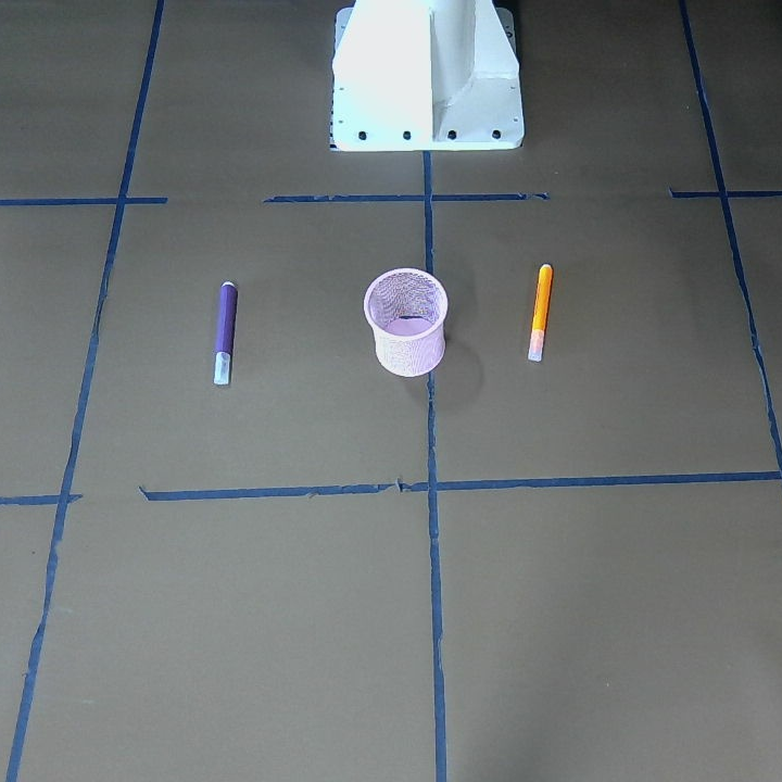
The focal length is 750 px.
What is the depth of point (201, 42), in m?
1.089
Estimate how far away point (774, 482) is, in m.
0.853
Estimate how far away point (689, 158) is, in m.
1.052
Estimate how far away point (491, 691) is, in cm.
75.3
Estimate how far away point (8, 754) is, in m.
0.711
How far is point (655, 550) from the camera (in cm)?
81.8
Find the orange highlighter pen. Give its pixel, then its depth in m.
(544, 278), 0.945 m
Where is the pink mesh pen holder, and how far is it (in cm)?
(405, 307), 91.1 cm
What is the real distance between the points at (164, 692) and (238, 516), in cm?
18.5
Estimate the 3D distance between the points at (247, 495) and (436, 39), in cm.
60.0
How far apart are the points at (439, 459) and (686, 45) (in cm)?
75.9
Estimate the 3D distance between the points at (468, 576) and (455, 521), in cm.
6.0
